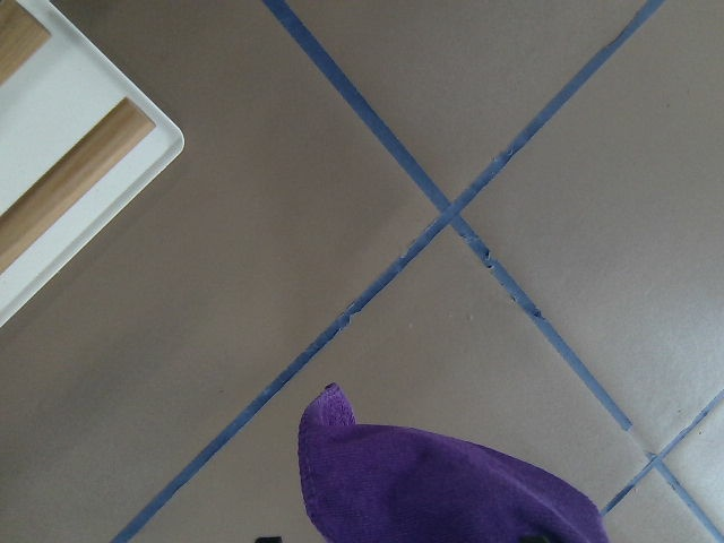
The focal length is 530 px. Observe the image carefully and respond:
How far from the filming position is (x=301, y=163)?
336 millimetres

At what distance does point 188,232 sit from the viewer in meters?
0.33

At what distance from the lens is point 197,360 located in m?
0.36

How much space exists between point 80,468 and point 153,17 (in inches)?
11.50

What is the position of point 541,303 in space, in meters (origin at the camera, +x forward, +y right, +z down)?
(0.438, 0.149, 0.024)

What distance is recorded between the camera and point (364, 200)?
1.174 ft

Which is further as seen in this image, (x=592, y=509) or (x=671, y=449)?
(x=671, y=449)

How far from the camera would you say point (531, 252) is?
41.8 centimetres

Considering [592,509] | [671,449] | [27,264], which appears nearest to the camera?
[592,509]

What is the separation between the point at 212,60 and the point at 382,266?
6.80 inches

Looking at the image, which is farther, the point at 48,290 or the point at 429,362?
the point at 429,362

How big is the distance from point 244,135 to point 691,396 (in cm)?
51.7

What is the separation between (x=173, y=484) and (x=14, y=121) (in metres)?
0.26

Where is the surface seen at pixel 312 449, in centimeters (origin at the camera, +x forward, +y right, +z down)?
(19.1, -1.8, 6.4)

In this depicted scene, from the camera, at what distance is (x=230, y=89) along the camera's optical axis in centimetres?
30.8

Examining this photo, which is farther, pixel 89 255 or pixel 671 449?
pixel 671 449

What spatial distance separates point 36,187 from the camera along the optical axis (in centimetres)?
20.6

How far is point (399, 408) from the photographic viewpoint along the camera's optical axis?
42.7cm

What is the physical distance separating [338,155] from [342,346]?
0.459ft

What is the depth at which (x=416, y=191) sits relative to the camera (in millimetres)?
368

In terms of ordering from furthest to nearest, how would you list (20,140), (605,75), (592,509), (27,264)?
1. (605,75)
2. (27,264)
3. (20,140)
4. (592,509)

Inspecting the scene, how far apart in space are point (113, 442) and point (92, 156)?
23.1 cm

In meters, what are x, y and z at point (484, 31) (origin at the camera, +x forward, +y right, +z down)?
(0.346, 0.080, -0.160)
